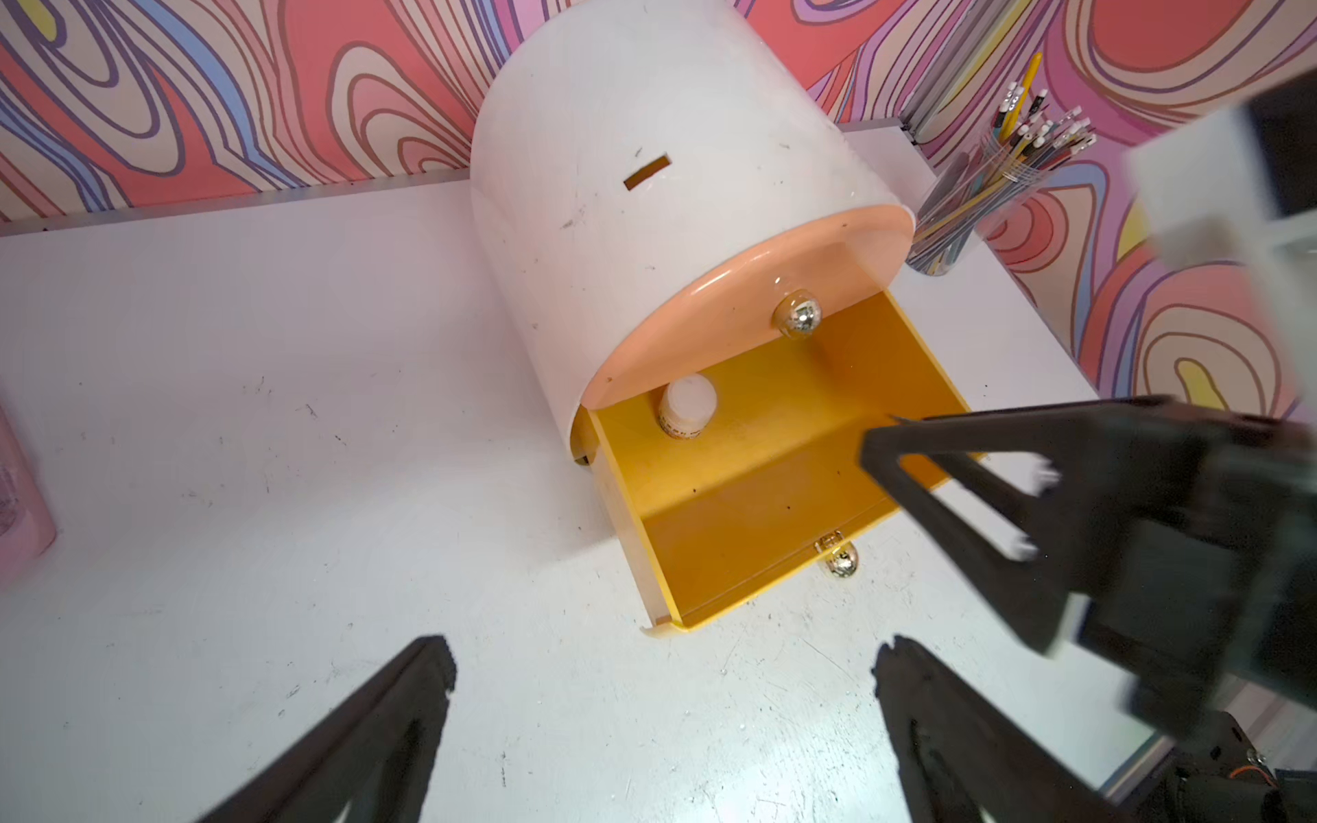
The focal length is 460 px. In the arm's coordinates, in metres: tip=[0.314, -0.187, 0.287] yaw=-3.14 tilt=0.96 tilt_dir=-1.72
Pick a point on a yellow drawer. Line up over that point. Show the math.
Yellow drawer: at (724, 504)
Going straight down, the gripper lands at: (581, 659)
Offset right in the image: about 0.078 m
Offset up in the image: about 0.083 m
Image right, in the arm's axes = (cos(yaw), sin(yaw)) = (cos(-3.14), sin(-3.14)) = (-1.000, -0.002)
Image up, in the arm's axes = (-sin(yaw), cos(yaw)) = (0.002, -1.000)
Move = offset right * image right + offset up * image up = 0.078 * (-1.000, -0.002) + 0.083 * (0.002, -1.000) = (-0.078, -0.083) m
New position = tip + move = (0.314, -0.187) + (-0.078, -0.083) = (0.236, -0.270) m
Distance to move = sqrt((-0.078)^2 + (-0.083)^2) = 0.114 m
Already lined up (within 0.02 m)? 0.114 >= 0.02, so no
